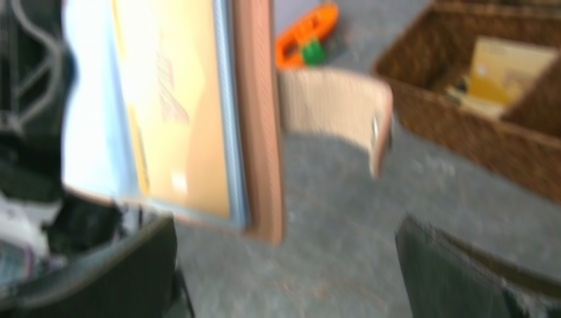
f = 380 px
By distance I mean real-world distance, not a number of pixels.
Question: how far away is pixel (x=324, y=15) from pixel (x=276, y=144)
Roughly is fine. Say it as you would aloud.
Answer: Twenty-two inches

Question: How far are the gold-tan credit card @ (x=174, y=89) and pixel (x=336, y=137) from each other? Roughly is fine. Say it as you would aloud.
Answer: Thirteen inches

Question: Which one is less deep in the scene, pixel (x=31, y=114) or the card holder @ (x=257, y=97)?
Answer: The card holder @ (x=257, y=97)

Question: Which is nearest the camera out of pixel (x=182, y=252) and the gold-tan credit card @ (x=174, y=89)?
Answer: The gold-tan credit card @ (x=174, y=89)

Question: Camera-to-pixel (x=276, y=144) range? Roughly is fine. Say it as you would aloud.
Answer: Five inches

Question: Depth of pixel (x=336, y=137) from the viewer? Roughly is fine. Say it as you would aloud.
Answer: Eighteen inches

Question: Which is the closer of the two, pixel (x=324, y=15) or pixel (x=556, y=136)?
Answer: Pixel (x=556, y=136)

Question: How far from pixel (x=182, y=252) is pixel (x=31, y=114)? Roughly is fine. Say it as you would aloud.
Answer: Fourteen inches

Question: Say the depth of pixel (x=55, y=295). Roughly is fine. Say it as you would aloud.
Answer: Three inches

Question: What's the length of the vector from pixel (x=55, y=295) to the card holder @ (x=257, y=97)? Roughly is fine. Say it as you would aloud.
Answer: Three inches

